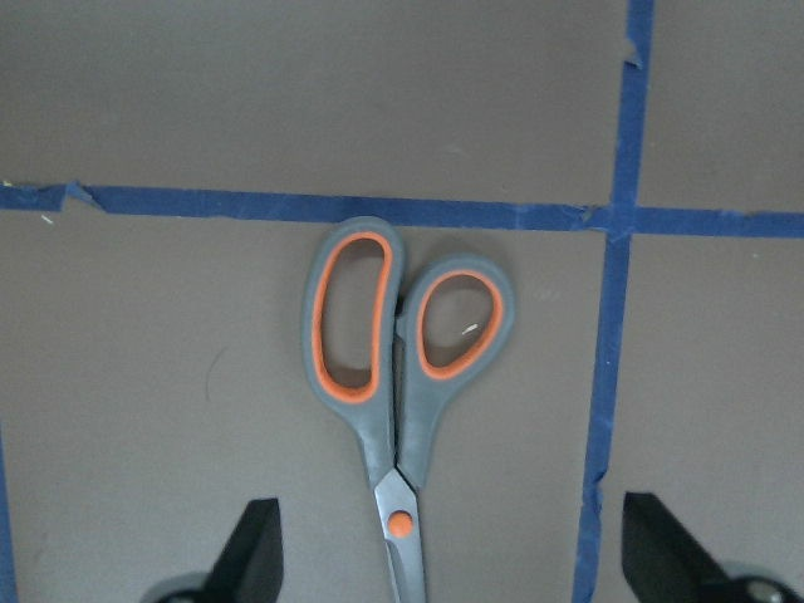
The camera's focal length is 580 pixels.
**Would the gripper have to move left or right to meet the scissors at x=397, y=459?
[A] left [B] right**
A

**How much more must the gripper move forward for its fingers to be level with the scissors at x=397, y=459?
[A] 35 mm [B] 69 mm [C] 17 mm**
B

